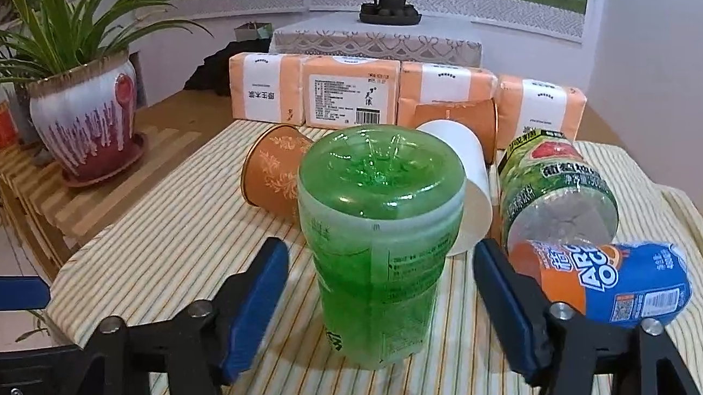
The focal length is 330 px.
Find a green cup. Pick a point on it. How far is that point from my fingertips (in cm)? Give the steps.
Where the fingertips would meet: at (381, 246), depth: about 12.9 cm
Green cup: at (380, 245), depth: about 10.5 cm
Forward = object depth - fingertip depth = 10.5 - 12.9 = -2.4 cm
Right of the fingertips: about 0.0 cm
Down from the fingertips: about -0.7 cm
Straight-line distance = sqrt(forward^2 + right^2 + down^2) = sqrt((-2.4)^2 + 0.0^2 + (-0.7)^2) = 2.5 cm
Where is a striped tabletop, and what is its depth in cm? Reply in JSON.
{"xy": [172, 256], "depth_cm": 21.4}
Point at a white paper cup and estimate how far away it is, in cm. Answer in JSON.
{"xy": [475, 175], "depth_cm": 21.6}
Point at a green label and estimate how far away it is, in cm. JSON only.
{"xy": [541, 172], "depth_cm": 19.7}
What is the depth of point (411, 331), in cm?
14.6
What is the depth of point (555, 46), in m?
1.515
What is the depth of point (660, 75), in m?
0.893
